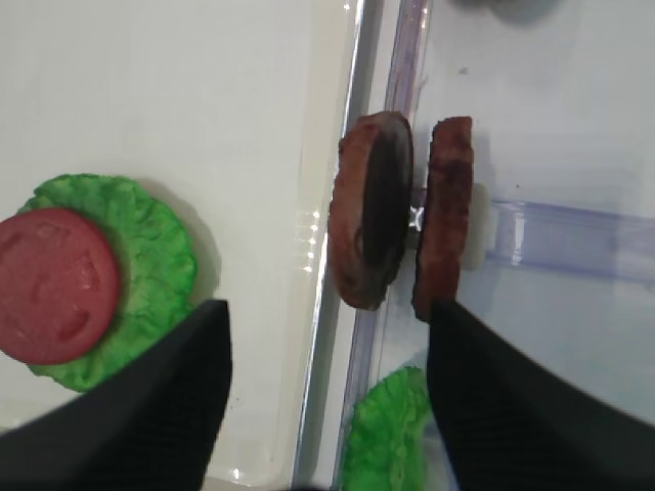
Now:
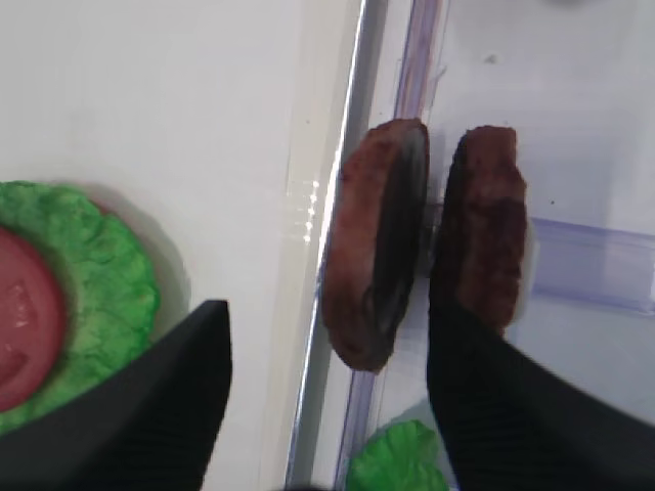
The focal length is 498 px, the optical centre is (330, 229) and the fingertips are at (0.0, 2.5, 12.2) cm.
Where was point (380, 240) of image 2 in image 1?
[367, 196]
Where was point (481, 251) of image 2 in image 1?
[440, 198]
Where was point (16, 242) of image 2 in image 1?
[83, 221]
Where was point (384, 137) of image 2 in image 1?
[370, 121]
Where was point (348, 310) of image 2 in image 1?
[344, 247]
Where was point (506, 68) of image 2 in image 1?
[474, 78]
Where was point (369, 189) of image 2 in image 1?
[358, 157]
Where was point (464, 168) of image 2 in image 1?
[432, 146]
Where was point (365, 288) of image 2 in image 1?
[356, 230]
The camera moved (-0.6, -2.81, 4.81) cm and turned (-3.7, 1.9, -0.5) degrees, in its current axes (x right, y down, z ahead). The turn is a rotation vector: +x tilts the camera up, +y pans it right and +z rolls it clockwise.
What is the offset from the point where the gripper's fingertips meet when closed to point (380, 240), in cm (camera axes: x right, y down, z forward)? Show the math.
Match in image 1: (367, 196)
Lens distortion: small
Corrected for the turn = (367, 196) rotated by (3.7, -1.9, 0.5) degrees = (351, 164)
Parallax in y = 164 - 240 = -76 px
Pixels from centre = 164 - 229 = -65 px
Depth = (focal length × move down - pixels from centre × move ahead) / parallax = (498 × (-2.81) - (-65) × 4.81) / (-76) = (-1399.38 - (-312.65)) / (-76) = -1086.73 / (-76) = 14.3 cm
Right of the camera = (x - centre x) × depth / focal length = (380 - 330) × 14.3 / 498 = 1.4 cm
Down from the camera = (y - centre y) × depth / focal length = (240 - 229) × 14.3 / 498 = 0.3 cm
Offset = (right, down, depth) - fingertips = (1.4, 0.3, 14.3) - (0.0, 2.5, 12.2) = (1.4, -2.2, 2.1) cm
Between the fingers? no
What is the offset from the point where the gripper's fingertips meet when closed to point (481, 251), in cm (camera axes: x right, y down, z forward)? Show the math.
Match in image 1: (440, 198)
Lens distortion: small
Corrected for the turn = (440, 198) rotated by (3.7, -1.9, 0.5) degrees = (424, 167)
Parallax in y = 167 - 251 = -84 px
Pixels from centre = 167 - 229 = -62 px
Depth = (focal length × move down - pixels from centre × move ahead) / parallax = (498 × (-2.81) - (-62) × 4.81) / (-84) = (-1399.38 - (-298.22)) / (-84) = -1101.16 / (-84) = 13.1 cm
Right of the camera = (x - centre x) × depth / focal length = (481 - 330) × 13.1 / 498 = 4.0 cm
Down from the camera = (y - centre y) × depth / focal length = (251 - 229) × 13.1 / 498 = 0.6 cm
Offset = (right, down, depth) - fingertips = (4.0, 0.6, 13.1) - (0.0, 2.5, 12.2) = (4.0, -1.9, 0.9) cm
Between the fingers? maybe
